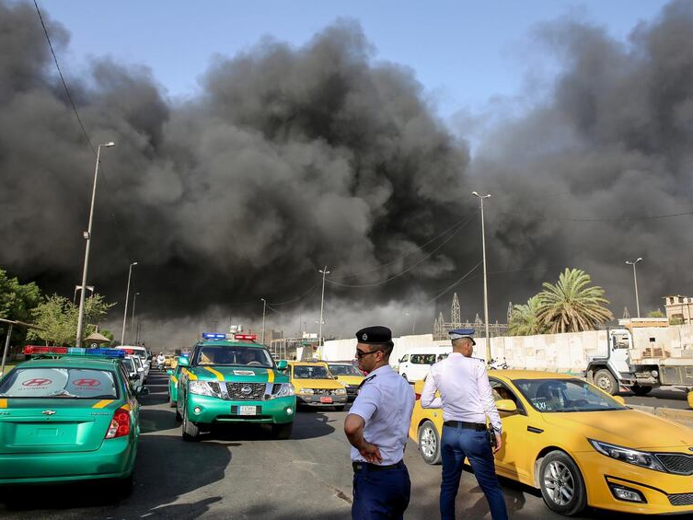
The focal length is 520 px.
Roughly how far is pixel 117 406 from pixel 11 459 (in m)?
0.97

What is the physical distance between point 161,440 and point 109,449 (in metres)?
4.12

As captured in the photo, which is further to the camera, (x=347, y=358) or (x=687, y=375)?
(x=347, y=358)

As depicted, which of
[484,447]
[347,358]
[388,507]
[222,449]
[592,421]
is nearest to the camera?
[388,507]

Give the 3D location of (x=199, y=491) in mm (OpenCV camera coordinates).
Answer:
(-1572, 2469, 5570)

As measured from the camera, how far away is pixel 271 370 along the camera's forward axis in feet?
29.7

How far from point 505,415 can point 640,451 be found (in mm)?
1520

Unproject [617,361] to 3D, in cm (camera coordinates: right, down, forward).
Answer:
(982, 368, 1881)

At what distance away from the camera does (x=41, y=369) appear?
580cm

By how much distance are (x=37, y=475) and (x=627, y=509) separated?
17.1ft

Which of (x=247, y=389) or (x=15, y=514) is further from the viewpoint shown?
(x=247, y=389)

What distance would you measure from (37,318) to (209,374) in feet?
138

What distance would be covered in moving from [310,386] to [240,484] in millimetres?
8188

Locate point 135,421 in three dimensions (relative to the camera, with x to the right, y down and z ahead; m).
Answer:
(-2.39, 1.83, 5.92)

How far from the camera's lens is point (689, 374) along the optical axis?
16.8m

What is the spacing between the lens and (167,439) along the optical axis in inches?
351

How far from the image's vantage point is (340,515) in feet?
15.8

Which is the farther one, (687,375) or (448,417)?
(687,375)

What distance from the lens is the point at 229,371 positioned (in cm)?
855

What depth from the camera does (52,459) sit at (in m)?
4.75

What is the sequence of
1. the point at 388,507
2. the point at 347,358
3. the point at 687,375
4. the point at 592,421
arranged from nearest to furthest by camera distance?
the point at 388,507 → the point at 592,421 → the point at 687,375 → the point at 347,358

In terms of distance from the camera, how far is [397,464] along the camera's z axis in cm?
271

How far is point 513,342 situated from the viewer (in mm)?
37651
